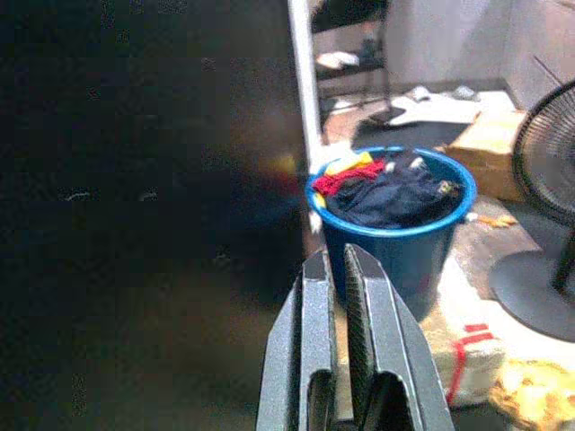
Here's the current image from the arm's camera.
**Work out which of pixel (492, 268) and pixel (382, 286) is closer to the camera. Answer in a sentence.**
Between pixel (492, 268) and pixel (382, 286), the one that comes first in depth is pixel (382, 286).

**Between pixel (538, 166) and pixel (69, 193), which is further from where the shot was taken? Answer in a sentence.**
Of pixel (69, 193) and pixel (538, 166), the one sitting further away is pixel (538, 166).

**Pixel (145, 212) vs pixel (407, 333), which is nearer the lens? Answer in a sentence.**
For pixel (145, 212) versus pixel (407, 333), closer to the camera is pixel (407, 333).

**Between pixel (69, 193) and pixel (382, 286), how far is it? Round it. Answer in a sentence.**
Taking depth into account, pixel (382, 286) and pixel (69, 193) are 18 centimeters apart.

**If I'm looking through this camera, how far away is pixel (361, 399)? Round it. Answer in a sentence.**
Looking through the camera, pixel (361, 399) is about 7 centimeters away.

